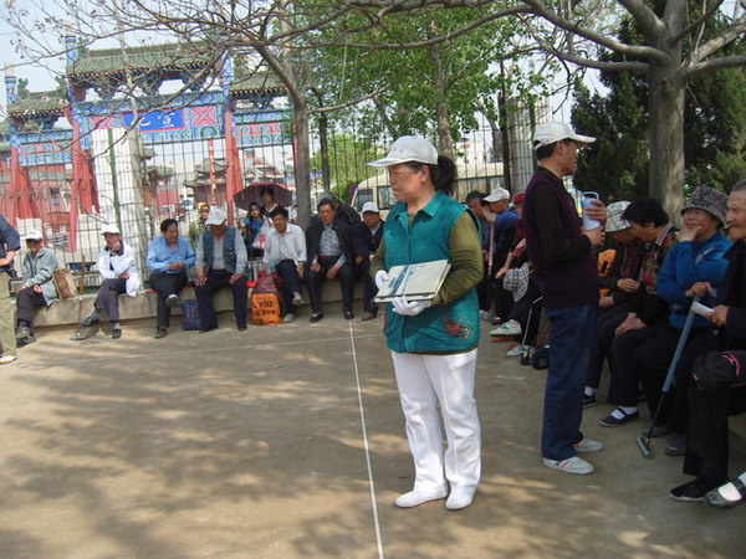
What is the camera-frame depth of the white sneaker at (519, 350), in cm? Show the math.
Edge pixels: (507, 351), (530, 350)
Real size across the line of sight ~ 18.4 cm
Size in pixels = sqrt((530 - 507)**2 + (351 - 350)**2) = 23 px
Focal length ~ 730 px
Distance from the camera = focal length * real size / size in pixels = 730 * 18.4 / 23 = 584.0 cm
